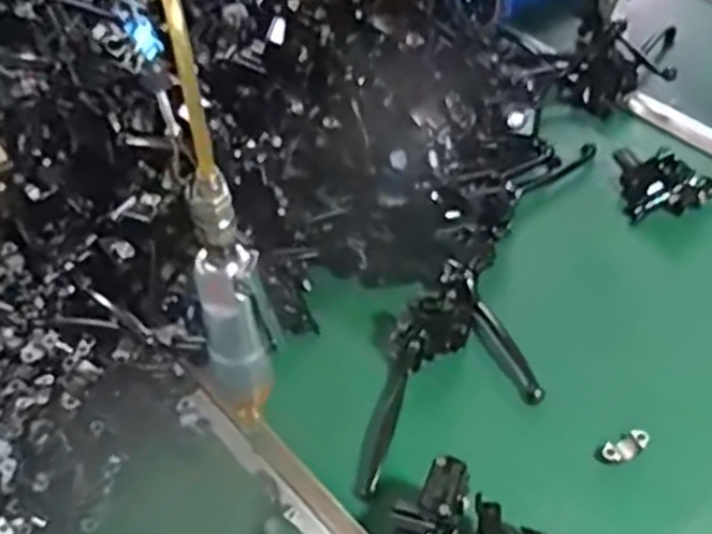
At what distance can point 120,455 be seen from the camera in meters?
0.77

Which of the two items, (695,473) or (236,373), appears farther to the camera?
(695,473)

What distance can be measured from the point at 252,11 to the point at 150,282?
1.297 feet

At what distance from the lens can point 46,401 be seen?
79.3cm

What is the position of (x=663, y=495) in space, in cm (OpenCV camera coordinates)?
(27.5, 20.5, 71.0)

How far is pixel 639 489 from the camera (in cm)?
72.0

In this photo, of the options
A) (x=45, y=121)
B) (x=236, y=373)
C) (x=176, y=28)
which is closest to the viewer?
(x=176, y=28)

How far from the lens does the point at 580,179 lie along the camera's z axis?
969 millimetres

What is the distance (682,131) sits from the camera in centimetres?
99.5

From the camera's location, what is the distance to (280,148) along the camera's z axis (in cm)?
93.1

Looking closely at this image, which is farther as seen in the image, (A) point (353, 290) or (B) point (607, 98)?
(B) point (607, 98)

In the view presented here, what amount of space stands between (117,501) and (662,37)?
36.49 inches

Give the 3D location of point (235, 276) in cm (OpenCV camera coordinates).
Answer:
(-7.5, 0.6, 52.0)

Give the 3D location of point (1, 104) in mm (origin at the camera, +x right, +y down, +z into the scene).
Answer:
(-410, -187, 981)

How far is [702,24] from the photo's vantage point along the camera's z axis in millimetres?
1154

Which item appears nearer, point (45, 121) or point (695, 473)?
point (695, 473)

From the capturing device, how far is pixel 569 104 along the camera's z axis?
41.49 inches

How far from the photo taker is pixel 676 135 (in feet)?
3.27

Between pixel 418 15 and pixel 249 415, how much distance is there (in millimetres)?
712

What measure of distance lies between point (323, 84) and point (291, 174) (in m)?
0.18

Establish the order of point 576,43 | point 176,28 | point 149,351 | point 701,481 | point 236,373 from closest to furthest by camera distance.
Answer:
point 176,28, point 236,373, point 701,481, point 149,351, point 576,43

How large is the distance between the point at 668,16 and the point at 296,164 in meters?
0.61

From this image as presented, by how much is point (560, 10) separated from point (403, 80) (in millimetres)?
294
